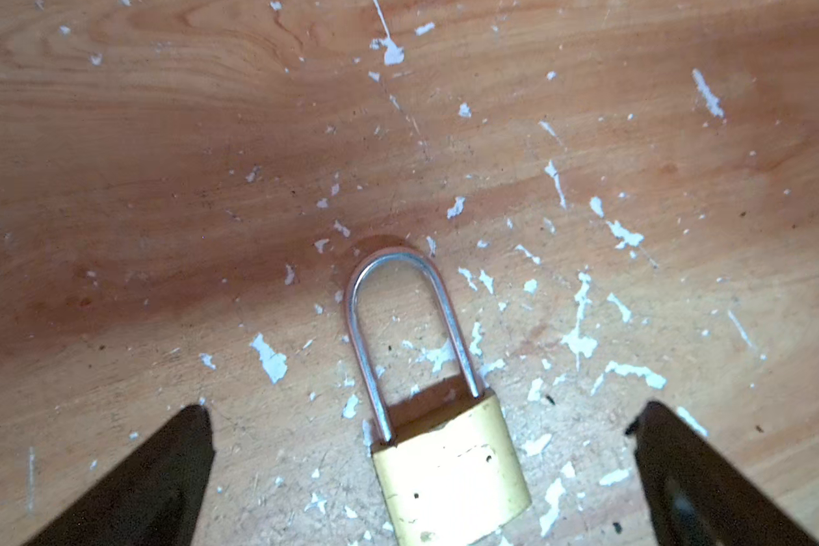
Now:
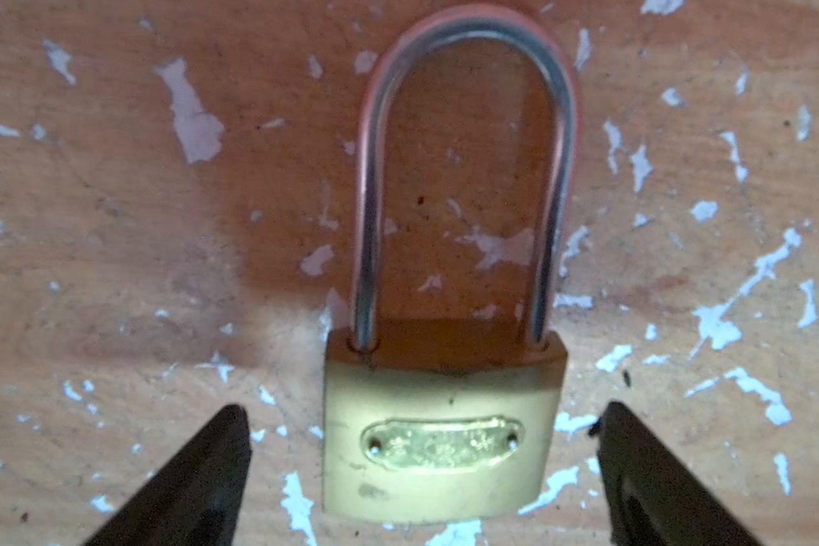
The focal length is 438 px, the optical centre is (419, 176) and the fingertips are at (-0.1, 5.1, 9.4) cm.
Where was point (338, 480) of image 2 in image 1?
[406, 537]
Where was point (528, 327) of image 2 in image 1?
[472, 391]
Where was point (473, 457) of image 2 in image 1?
[473, 480]
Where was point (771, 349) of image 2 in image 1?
[620, 342]
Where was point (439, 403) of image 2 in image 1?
[439, 452]
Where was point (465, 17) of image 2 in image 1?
[374, 257]
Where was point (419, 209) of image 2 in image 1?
[391, 353]
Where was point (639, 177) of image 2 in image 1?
[489, 286]
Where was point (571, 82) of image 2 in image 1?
[427, 262]
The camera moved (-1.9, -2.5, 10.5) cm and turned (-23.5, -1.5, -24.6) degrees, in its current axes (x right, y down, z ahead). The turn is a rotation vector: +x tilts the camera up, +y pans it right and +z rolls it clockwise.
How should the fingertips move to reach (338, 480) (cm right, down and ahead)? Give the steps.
Same point in image 1: (406, 537)
Lens distortion: small
Without the rotation = (406, 537) rotated by (23.5, 1.5, 24.6) degrees = (332, 279)
Shift in y = 279 - 480 = -201 px
Pixels from centre = 279 - 176 = 103 px
Depth = (focal length * move down - pixels from centre * move ahead) / shift = (438 * (-2.5) - 103 * 10.5) / (-201) = (-1095 - 1081.5) / (-201) = -2176.5 / (-201) = 10.8 cm
Right of the camera ≈ -2.0 cm
Down from the camera ≈ 7.0 cm
From the fingertips = (right, down, depth) - fingertips = (-2.0, 7.0, 10.8) - (-0.1, 5.1, 9.4) = (-1.9, 1.9, 1.4) cm
Between the fingers? no
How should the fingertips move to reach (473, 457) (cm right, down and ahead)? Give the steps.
Same point in image 1: (473, 480)
Lens distortion: small
Without the rotation = (473, 480) rotated by (23.5, 1.5, 24.6) degrees = (399, 266)
Shift in y = 266 - 457 = -191 px
Pixels from centre = 266 - 176 = 90 px
Depth = (focal length * move down - pixels from centre * move ahead) / shift = (438 * (-2.5) - 90 * 10.5) / (-191) = (-1095 - 945) / (-191) = -2040 / (-191) = 10.7 cm
Right of the camera ≈ 1.3 cm
Down from the camera ≈ 6.4 cm
From the fingertips = (right, down, depth) - fingertips = (1.3, 6.4, 10.7) - (-0.1, 5.1, 9.4) = (1.4, 1.3, 1.3) cm
Between the fingers? maybe
